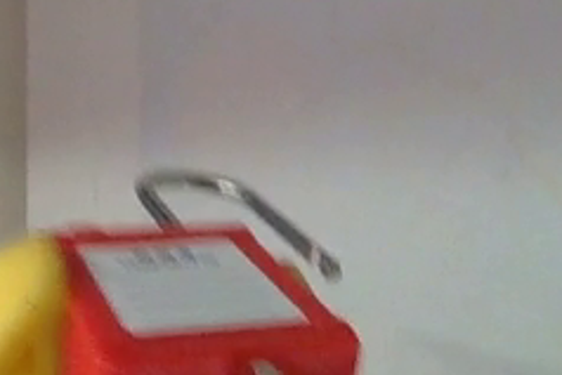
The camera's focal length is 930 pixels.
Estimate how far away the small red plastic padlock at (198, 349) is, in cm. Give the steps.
Actual span ≈ 4.1 cm
Opposite edges: (62, 367), (353, 330)
Span in the image = √((353 - 62)² + (367 - 330)²) = 293 px
Distance from the camera = focal length · actual span / span in the image = 930 · 4.1 / 293 = 13.0 cm
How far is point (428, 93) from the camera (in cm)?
29.6
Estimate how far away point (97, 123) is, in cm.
61.0
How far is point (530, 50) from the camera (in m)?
0.25
